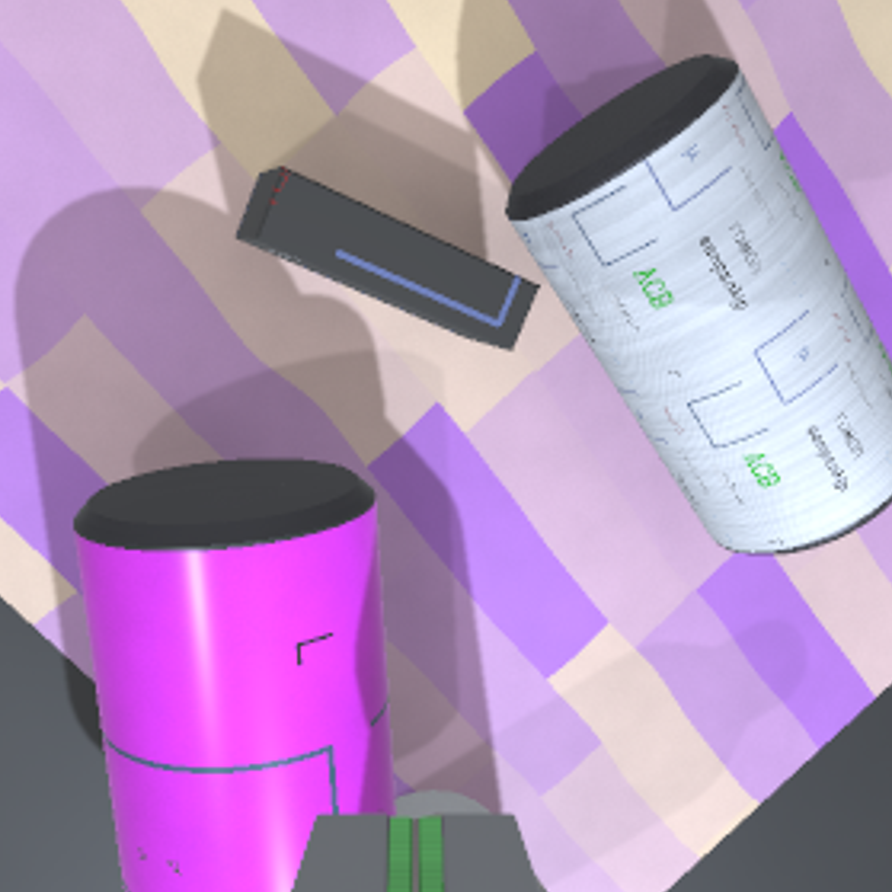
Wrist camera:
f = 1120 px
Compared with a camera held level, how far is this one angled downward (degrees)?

Approximately 69°.

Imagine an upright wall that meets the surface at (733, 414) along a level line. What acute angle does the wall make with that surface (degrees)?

Approximately 51°.

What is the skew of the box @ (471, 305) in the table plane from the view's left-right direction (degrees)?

Approximately 24°.

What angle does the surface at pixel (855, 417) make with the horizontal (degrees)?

Approximately 7°.

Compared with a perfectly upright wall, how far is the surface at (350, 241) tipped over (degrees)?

Approximately 90°.

